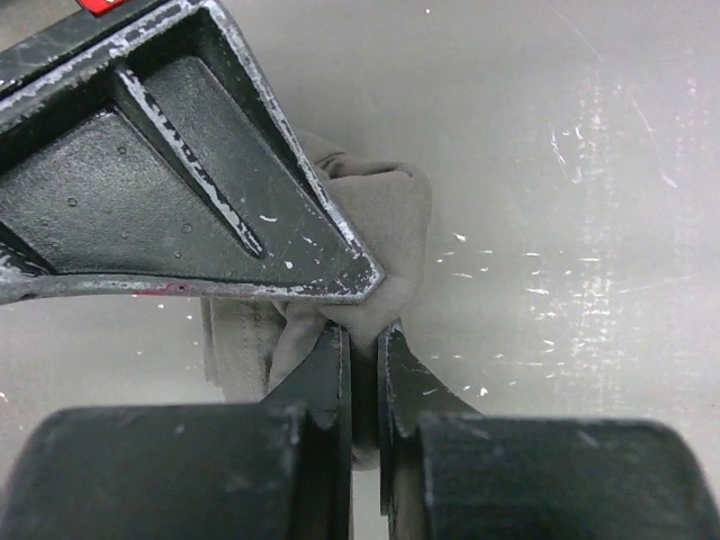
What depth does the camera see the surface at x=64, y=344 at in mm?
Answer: 212
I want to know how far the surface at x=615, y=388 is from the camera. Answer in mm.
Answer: 148
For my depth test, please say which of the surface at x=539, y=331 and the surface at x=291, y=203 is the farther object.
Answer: surface at x=539, y=331
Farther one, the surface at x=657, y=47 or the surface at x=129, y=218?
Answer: surface at x=657, y=47
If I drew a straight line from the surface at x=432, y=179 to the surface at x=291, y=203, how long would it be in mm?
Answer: 68
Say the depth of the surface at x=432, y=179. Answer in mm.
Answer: 160
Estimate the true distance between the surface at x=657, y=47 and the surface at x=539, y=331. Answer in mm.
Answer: 99
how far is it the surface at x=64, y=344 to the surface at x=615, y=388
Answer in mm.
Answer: 241
